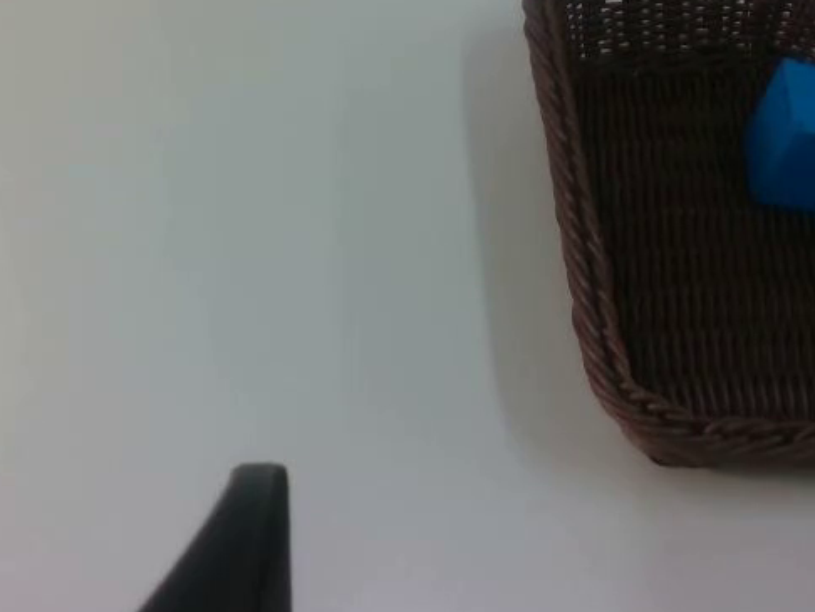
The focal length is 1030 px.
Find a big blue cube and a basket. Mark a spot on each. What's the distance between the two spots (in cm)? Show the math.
Big blue cube: at (800, 140), depth: about 46.6 cm
Basket: at (564, 198), depth: about 43.8 cm
Offset across the image: about 11.6 cm
Depth offset = 46.6 - 43.8 = 2.8 cm
Distance = sqrt(offset across the image^2 + depth offset^2) = sqrt(11.6^2 + 2.8^2) = 11.9 cm
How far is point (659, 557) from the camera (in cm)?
40.6
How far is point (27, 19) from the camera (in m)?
0.62
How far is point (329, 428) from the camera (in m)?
0.44
